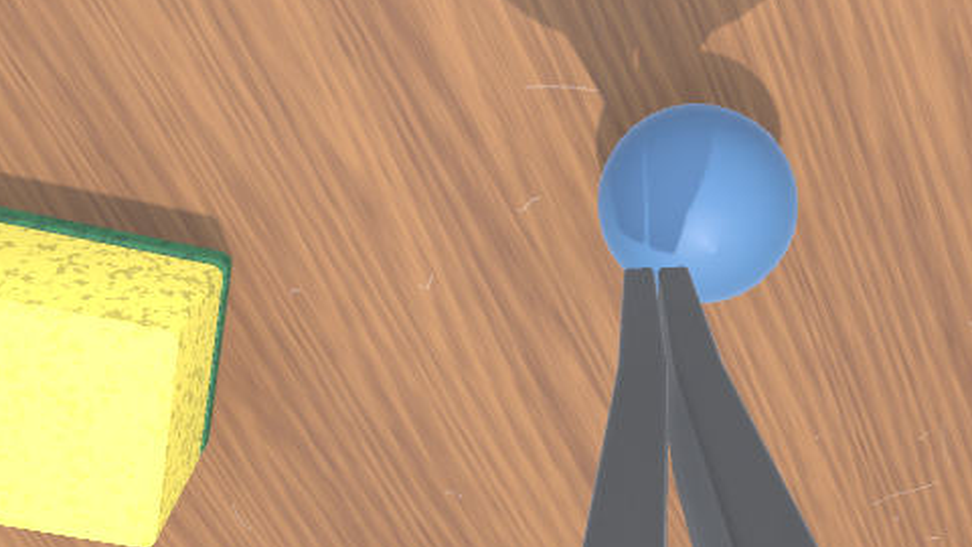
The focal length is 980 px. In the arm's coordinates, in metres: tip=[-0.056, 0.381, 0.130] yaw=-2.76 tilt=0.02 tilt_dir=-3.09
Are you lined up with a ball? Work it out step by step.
Ball: at (699, 199)
Spot straight below the gripper: (641, 236)
Error right in the image ≈ 0.011 m
Error up in the image ≈ 0.009 m
Image right, in the arm's axes = (cos(yaw), sin(yaw)) = (cos(-2.76), sin(-2.76)) = (-0.928, -0.372)
Image up, in the arm's axes = (-sin(yaw), cos(yaw)) = (0.372, -0.928)
Move = error right × image right + error up × image up = 0.011 × (-0.928, -0.372) + 0.009 × (0.372, -0.928) = (-0.007, -0.012) m
Goal = tip + move = (-0.056, 0.381) + (-0.007, -0.012) = (-0.063, 0.369) m
Length of the move = √((-0.007)² + (-0.012)²) = 0.014 m
Lined up (within 0.02 m)? 0.014 < 0.02, so yes
